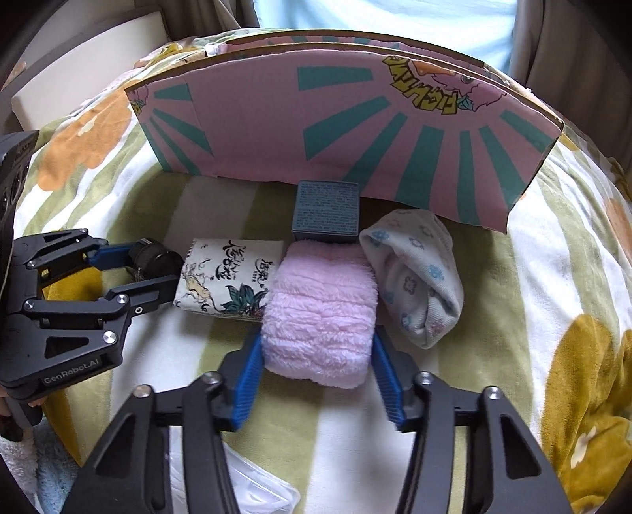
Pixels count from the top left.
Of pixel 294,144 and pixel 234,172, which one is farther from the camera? Pixel 234,172
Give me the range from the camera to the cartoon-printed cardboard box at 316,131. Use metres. 0.127 meters
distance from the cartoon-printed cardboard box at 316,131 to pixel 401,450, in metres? 0.184 meters
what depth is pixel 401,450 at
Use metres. 0.094 meters
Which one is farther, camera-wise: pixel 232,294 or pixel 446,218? Pixel 446,218
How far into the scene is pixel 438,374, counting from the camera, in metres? 0.114 meters
